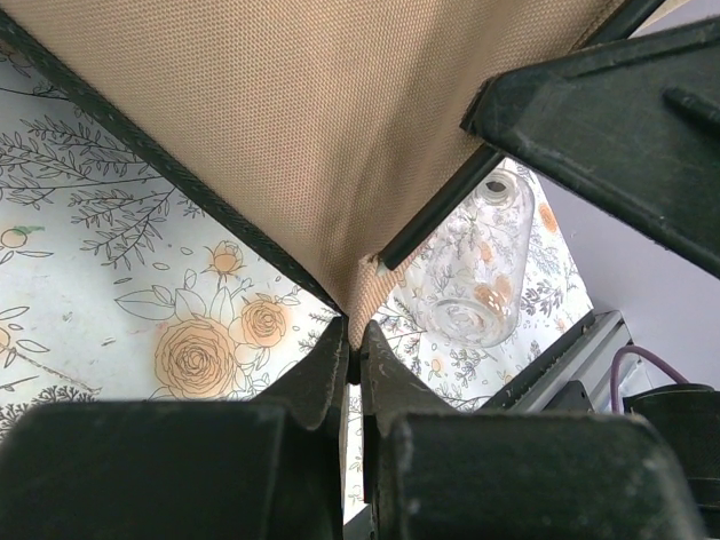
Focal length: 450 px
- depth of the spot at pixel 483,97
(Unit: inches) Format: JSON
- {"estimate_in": 3.6}
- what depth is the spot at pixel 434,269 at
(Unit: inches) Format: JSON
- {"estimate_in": 13.9}
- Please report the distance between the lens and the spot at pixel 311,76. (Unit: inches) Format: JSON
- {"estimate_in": 4.7}
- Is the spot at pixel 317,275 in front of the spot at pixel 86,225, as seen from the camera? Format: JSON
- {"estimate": true}
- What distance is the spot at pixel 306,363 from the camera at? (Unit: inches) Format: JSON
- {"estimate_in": 4.1}
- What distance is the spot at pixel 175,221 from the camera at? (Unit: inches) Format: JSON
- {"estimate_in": 8.8}
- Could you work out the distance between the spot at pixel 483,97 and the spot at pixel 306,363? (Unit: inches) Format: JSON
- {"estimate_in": 2.7}
